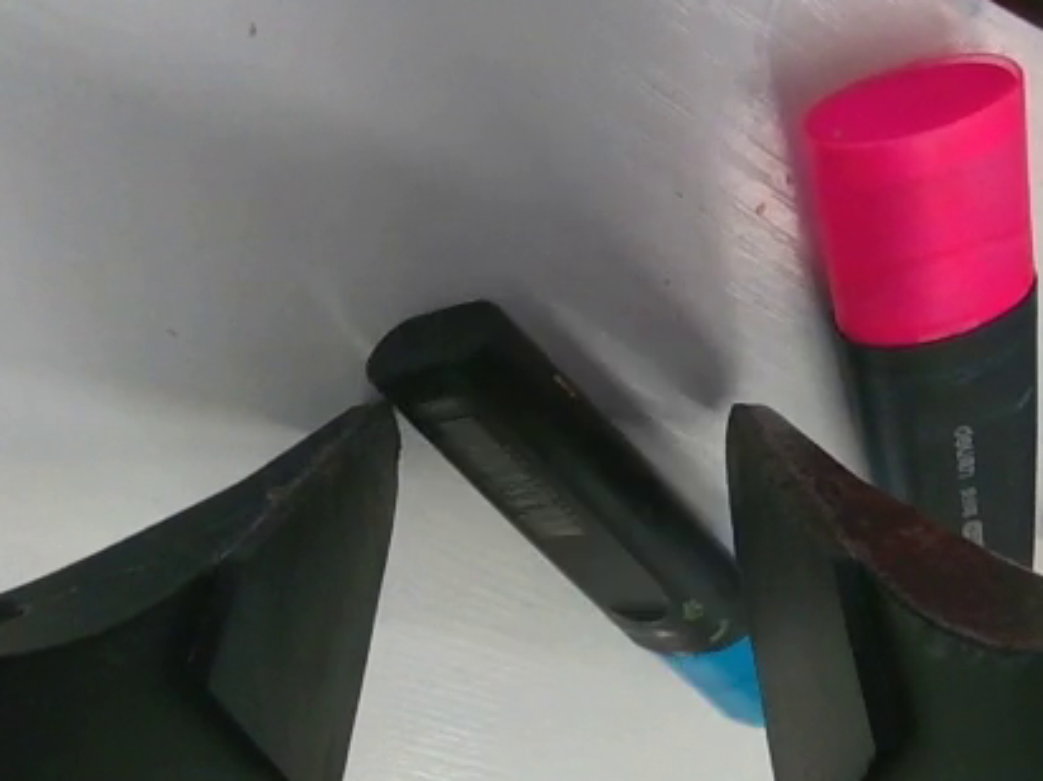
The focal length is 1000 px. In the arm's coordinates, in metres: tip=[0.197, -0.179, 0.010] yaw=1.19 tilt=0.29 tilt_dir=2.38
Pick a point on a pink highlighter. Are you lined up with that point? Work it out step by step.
Pink highlighter: at (922, 176)
Where the gripper would land: (559, 423)
Error right in the picture ~ 0.042 m
Error up in the picture ~ 0.047 m
Picture right, in the arm's axes = (cos(yaw), sin(yaw)) = (cos(1.19), sin(1.19)) = (0.372, 0.928)
Picture up, in the arm's axes = (-sin(yaw), cos(yaw)) = (-0.928, 0.372)
Move = error right * picture right + error up * picture up = 0.042 * (0.372, 0.928) + 0.047 * (-0.928, 0.372) = (-0.028, 0.056) m
Target = tip + move = (0.197, -0.179) + (-0.028, 0.056) = (0.169, -0.123) m
Length of the move = sqrt((-0.028)**2 + 0.056**2) = 0.063 m
Lined up (within 0.02 m)? 0.063 >= 0.02, so no
